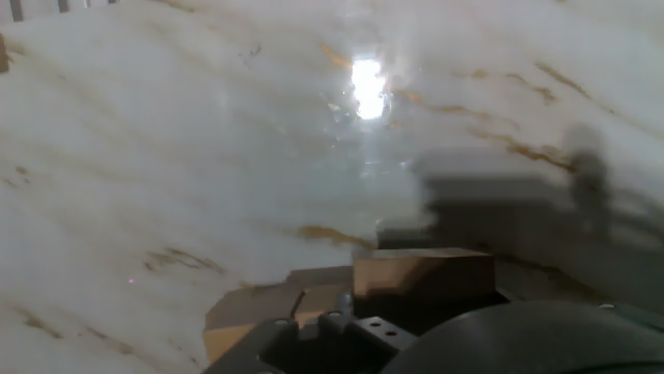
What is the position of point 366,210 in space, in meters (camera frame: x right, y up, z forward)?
(0.024, -0.018, 0.399)

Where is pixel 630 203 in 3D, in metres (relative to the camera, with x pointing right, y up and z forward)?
(0.233, -0.011, 0.377)

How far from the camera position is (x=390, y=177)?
0.39 meters

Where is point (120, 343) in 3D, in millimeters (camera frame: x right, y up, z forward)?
(-203, -143, 439)

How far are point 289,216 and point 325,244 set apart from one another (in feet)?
0.13

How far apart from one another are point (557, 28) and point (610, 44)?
1.65 inches

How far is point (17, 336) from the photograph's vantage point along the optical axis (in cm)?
44.8

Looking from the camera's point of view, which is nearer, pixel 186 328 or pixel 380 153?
pixel 380 153

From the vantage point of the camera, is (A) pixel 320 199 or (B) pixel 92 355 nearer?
(A) pixel 320 199

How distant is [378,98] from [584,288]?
0.759ft

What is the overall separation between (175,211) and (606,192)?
361 mm

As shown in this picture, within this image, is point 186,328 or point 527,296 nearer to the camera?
point 527,296

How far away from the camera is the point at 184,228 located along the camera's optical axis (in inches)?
16.45

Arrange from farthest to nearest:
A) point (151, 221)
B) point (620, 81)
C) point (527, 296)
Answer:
point (151, 221)
point (527, 296)
point (620, 81)

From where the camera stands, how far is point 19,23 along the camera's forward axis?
409mm

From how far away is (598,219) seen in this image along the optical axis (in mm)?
381

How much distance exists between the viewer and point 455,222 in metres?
0.39

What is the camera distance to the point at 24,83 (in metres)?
0.41

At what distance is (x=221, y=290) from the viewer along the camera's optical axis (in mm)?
422

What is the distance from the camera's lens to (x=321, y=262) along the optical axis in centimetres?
40.9

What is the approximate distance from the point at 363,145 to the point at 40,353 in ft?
1.20

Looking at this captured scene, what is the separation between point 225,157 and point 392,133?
145 mm

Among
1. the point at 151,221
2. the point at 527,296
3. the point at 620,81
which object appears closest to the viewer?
the point at 620,81
